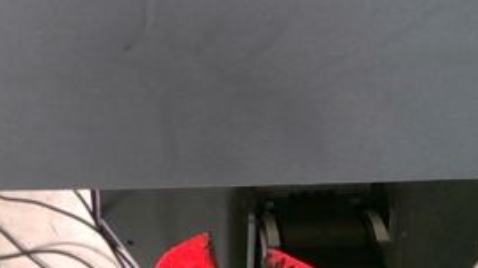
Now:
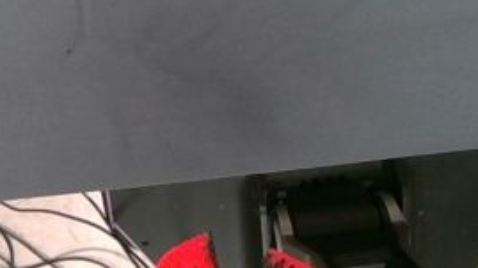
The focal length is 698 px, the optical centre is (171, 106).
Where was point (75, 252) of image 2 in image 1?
[53, 246]
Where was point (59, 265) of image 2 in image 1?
[36, 257]
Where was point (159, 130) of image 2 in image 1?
[206, 133]
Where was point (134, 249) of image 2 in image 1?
[118, 247]
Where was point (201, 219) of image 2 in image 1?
[188, 222]
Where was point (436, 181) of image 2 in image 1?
[422, 204]
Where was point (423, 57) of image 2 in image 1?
[472, 84]
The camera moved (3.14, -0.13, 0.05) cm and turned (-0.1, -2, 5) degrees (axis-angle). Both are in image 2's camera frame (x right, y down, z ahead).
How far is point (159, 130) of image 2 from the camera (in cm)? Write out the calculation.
Same point in image 1: (206, 133)
Lens distortion: small
Without the rotation = (206, 133) rotated by (0.1, 2, -5) degrees = (233, 128)
Parallax in x = 233 − 159 = 74 px
Pixels from centre = 233 − 171 = 62 px
Depth = (focal length × move right − pixels from centre × move ahead) ÷ parallax = (698 × 3.14 − 62 × 0.05) ÷ 74 = (2191.72 − 3.1) ÷ 74 = 2188.62 ÷ 74 = 29.6 cm
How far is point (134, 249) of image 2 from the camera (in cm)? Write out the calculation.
Same point in image 1: (118, 247)
Lens distortion: small
Without the rotation = (118, 247) rotated by (0.1, 2, -5) degrees = (155, 249)
Parallax in x = 155 − 134 = 21 px
Pixels from centre = 155 − 171 = -16 px
Depth = (focal length × move right − pixels from centre × move ahead) ÷ parallax = (698 × 3.14 − (-16) × 0.05) ÷ 21 = (2191.72 − (-0.8)) ÷ 21 = 2192.52 ÷ 21 = 104.4 cm
